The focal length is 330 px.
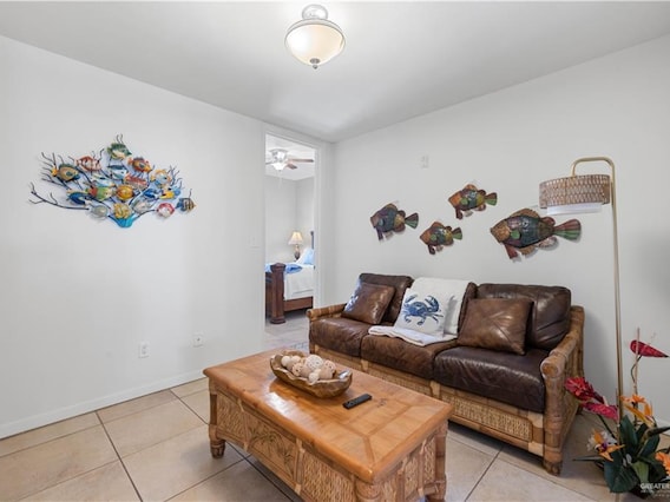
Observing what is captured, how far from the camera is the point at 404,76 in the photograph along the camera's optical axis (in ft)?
8.29

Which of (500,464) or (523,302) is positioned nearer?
(500,464)

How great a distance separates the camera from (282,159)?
15.6ft

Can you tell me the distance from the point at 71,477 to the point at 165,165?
217cm

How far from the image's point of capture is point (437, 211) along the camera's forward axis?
3179 mm

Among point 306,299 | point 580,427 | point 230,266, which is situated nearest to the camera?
point 580,427

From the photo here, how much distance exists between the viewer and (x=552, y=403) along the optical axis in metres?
1.69

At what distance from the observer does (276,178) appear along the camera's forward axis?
747cm

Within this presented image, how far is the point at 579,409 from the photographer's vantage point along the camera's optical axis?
235 centimetres

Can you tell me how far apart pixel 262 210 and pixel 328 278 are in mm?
1277

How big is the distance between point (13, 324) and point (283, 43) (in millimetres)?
2508

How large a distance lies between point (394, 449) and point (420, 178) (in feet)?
8.81

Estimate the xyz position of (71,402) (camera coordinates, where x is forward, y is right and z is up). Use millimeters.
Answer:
(2276, -1860, -1068)

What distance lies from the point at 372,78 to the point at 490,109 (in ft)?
3.59

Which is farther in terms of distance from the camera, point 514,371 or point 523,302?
point 523,302

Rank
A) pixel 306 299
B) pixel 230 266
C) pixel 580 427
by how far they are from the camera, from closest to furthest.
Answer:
1. pixel 580 427
2. pixel 230 266
3. pixel 306 299

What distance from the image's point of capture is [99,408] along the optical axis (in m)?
2.38

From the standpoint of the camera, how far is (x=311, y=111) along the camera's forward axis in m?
3.18

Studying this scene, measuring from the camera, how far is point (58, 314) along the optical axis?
223 cm

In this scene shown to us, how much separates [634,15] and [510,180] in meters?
1.15

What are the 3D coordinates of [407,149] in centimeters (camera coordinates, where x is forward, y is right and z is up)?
(344, 76, 107)

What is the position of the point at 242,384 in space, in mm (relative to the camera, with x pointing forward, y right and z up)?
(1635, -466, -672)

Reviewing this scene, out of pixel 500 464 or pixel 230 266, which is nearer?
pixel 500 464
